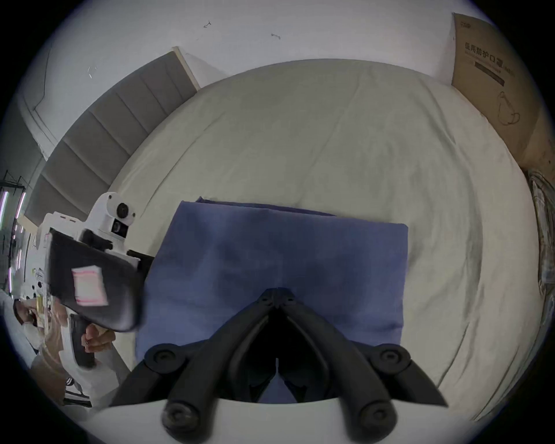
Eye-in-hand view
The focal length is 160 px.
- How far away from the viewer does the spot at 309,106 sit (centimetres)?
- 25.0 centimetres
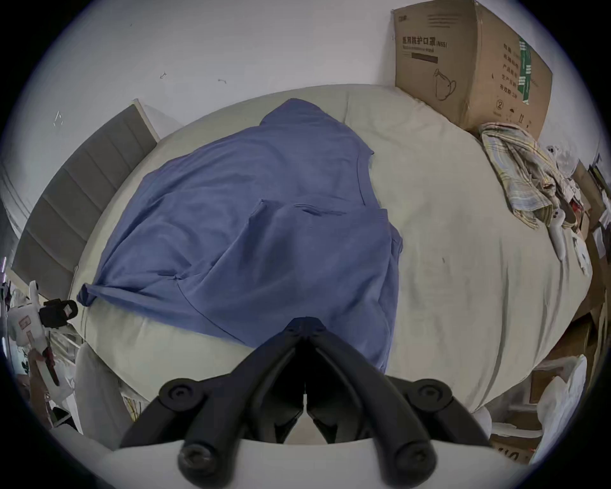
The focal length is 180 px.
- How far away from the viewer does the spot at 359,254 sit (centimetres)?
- 17.3 centimetres
